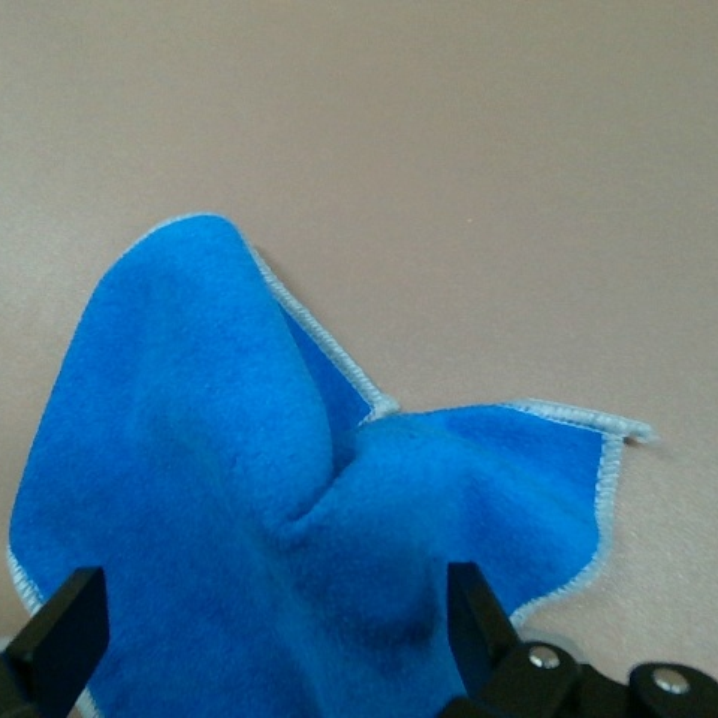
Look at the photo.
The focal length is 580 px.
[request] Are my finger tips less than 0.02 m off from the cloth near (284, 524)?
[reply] no
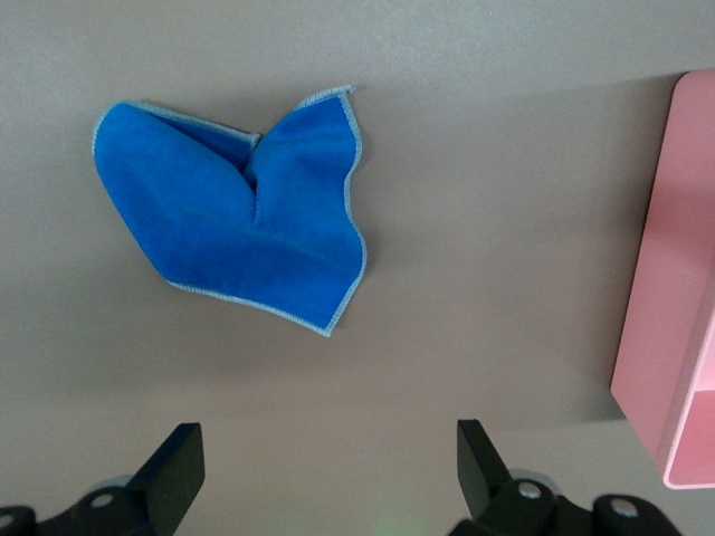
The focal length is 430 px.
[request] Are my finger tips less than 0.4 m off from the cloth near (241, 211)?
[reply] yes
